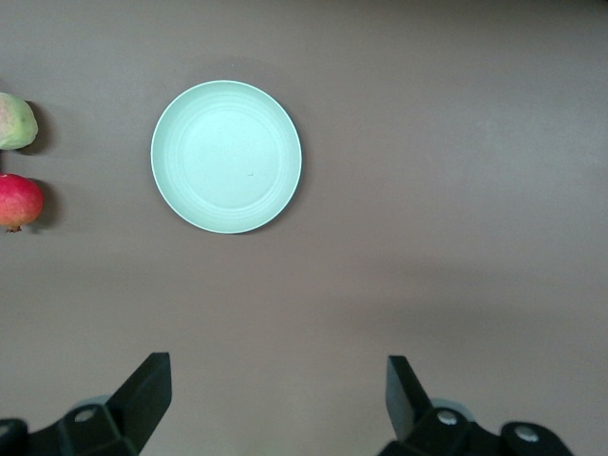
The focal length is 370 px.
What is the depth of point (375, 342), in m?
0.608
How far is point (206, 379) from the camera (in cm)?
62.1
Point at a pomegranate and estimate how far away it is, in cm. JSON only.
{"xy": [17, 201], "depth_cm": 52.5}
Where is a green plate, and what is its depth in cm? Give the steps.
Location: (226, 157)
Endpoints: (226, 80), (226, 233)
Size in the image = 233 - 80 = 153 px
Real size: about 22.6 cm
Distance from the camera = focal length * real size / size in the image = 370 * 22.6 / 153 = 54.7 cm
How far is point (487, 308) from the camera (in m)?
0.598
